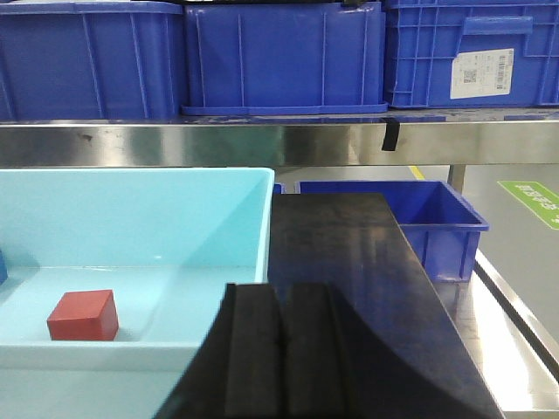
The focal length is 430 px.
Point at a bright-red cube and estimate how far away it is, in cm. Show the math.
Location: (83, 314)
Edges: (50, 315), (117, 315)
Span in the image = 117 - 50 = 67 px
True span ≈ 4.8 cm
Depth = focal length * true span / span in the image = 430 * 4.8 / 67 = 30.8 cm
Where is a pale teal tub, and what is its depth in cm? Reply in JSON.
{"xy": [175, 218], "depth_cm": 41.7}
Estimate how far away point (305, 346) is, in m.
0.086
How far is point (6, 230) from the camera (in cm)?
42.3
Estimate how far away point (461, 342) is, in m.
0.338
